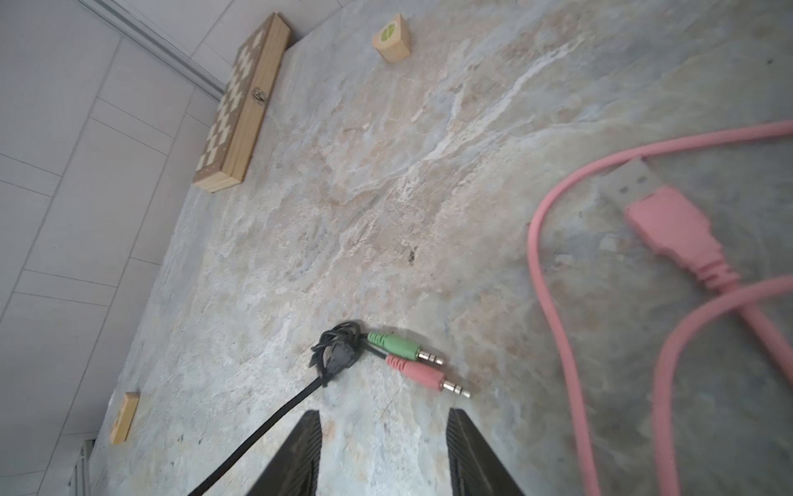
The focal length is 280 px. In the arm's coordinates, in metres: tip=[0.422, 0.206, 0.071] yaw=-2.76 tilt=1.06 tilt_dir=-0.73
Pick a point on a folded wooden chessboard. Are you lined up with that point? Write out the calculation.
Folded wooden chessboard: pixel (240, 108)
Going straight down, the gripper lands at: (448, 419)
Offset right in the picture ≈ -0.244 m
Offset up in the picture ≈ 0.352 m
Picture right, in the arm's axes = (cos(yaw), sin(yaw)) = (cos(-2.76), sin(-2.76)) = (-0.928, -0.372)
Picture up, in the arm's axes = (-sin(yaw), cos(yaw)) = (0.372, -0.928)
Move = offset right · picture right + offset up · picture up = -0.244 · (-0.928, -0.372) + 0.352 · (0.372, -0.928) = (0.357, -0.236) m
Goal = tip + move = (0.422, 0.206) + (0.357, -0.236) = (0.779, -0.030) m
Length of the move = √(0.357² + (-0.236)²) = 0.428 m
Lined up (within 0.02 m)? 0.428 ≥ 0.02, so no
